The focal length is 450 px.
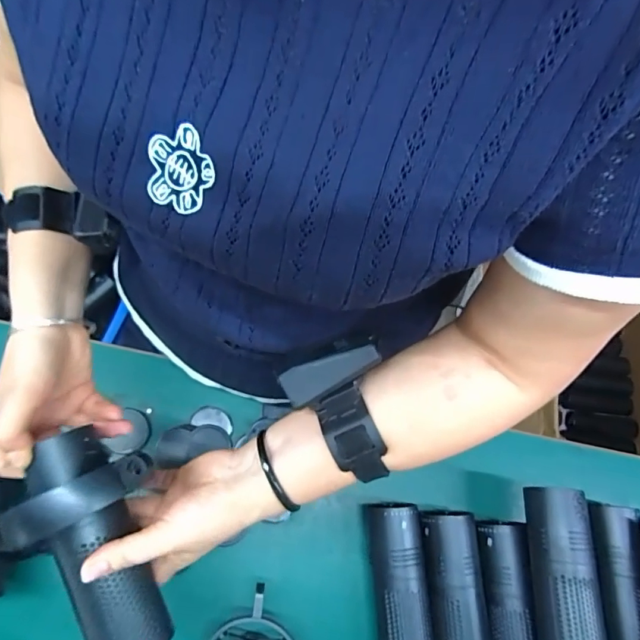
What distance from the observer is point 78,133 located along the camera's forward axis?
0.658 ft

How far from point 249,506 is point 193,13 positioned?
0.941 ft

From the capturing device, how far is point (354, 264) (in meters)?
0.192

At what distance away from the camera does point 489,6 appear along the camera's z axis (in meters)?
0.142

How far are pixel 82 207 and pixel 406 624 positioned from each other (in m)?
0.477

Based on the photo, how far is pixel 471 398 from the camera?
0.958ft

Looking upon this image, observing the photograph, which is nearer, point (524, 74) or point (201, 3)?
point (524, 74)

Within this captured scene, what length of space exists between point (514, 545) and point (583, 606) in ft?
0.237

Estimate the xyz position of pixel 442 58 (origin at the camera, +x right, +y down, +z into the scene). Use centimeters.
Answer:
(4.0, -8.5, 15.1)

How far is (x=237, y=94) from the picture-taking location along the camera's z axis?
180 mm

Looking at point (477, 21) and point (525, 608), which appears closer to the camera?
point (477, 21)

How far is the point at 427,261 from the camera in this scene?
0.193 meters

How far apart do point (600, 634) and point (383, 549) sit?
7.53 inches

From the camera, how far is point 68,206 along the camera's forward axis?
34.4cm

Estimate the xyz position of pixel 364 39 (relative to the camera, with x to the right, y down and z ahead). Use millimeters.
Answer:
(15, -95, 154)

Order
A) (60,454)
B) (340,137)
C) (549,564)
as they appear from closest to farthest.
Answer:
(340,137) < (60,454) < (549,564)

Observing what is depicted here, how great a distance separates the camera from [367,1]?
5.84 inches

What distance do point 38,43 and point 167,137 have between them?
7.0 centimetres

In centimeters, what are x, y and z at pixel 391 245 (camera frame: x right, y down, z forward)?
(2.9, -3.0, 18.6)

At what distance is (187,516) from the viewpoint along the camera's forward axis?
0.306m

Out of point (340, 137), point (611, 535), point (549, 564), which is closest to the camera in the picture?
point (340, 137)

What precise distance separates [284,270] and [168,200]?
0.210 feet

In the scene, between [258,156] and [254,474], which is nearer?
[258,156]
